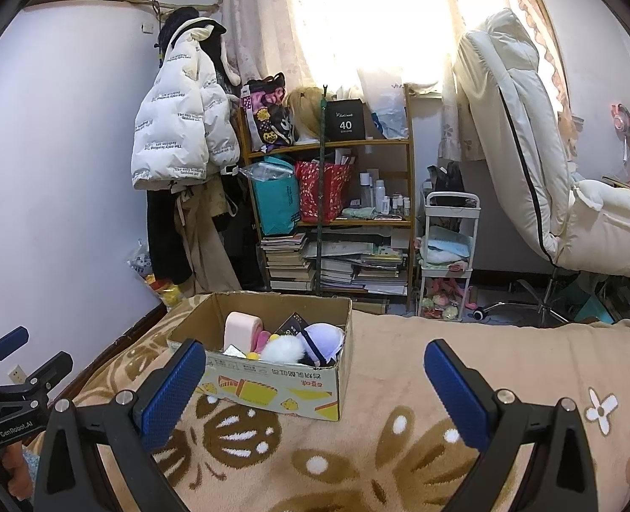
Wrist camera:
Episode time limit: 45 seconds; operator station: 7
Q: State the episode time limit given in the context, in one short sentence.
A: The episode time limit is 45 seconds.
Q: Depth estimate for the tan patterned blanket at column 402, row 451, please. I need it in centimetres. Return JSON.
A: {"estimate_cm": 24.0}
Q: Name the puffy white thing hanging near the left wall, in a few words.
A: A padded winter jacket
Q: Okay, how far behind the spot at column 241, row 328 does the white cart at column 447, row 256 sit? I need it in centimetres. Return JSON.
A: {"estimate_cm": 45.3}
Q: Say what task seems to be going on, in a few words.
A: Sorting items in a box
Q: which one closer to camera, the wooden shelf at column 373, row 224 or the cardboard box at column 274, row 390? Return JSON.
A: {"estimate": "cardboard box"}
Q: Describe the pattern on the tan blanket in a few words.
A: Large brown and white flowers or butterflies
